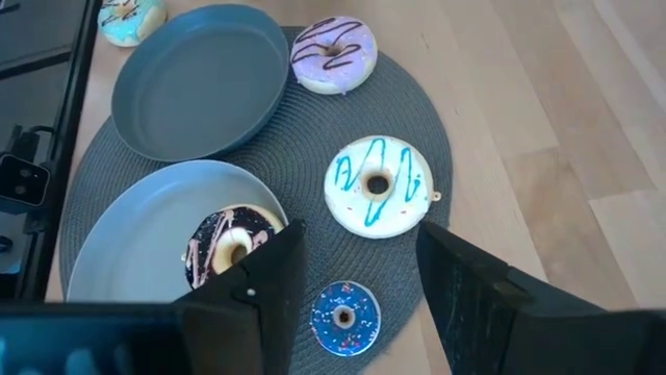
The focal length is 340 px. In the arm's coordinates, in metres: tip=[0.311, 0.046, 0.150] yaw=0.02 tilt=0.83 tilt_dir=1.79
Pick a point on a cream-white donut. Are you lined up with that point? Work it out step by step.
Cream-white donut: at (380, 214)
Where the gripper would land if it went straight down: (392, 304)
Error right in the image: about -0.003 m
Error up in the image: about 0.060 m
Image right, in the arm's axes = (cos(yaw), sin(yaw)) = (cos(0.02), sin(0.02)) = (1.000, 0.020)
Image up, in the arm's axes = (-sin(yaw), cos(yaw)) = (-0.020, 1.000)
Move = error right * image right + error up * image up = -0.003 * (1.000, 0.020) + 0.060 * (-0.020, 1.000) = (-0.004, 0.060) m
Target = tip + move = (0.311, 0.046) + (-0.004, 0.060) = (0.307, 0.106) m
Distance to move = sqrt((-0.004)^2 + 0.060^2) = 0.060 m
Lined up (within 0.02 m)? 0.060 >= 0.02, so no
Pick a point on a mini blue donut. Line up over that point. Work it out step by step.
Mini blue donut: at (346, 318)
Where the gripper would land if it went straight down: (392, 304)
Error right in the image: about -0.032 m
Error up in the image: about -0.010 m
Image right, in the arm's axes = (cos(yaw), sin(yaw)) = (cos(0.02), sin(0.02)) = (1.000, 0.020)
Image up, in the arm's axes = (-sin(yaw), cos(yaw)) = (-0.020, 1.000)
Move = error right * image right + error up * image up = -0.032 * (1.000, 0.020) + (-0.010) * (-0.020, 1.000) = (-0.032, -0.011) m
Target = tip + move = (0.311, 0.046) + (-0.032, -0.011) = (0.279, 0.035) m
Distance to move = sqrt((-0.032)^2 + (-0.011)^2) = 0.034 m
Lined up before the move (within 0.02 m)? 0.034 >= 0.02, so no
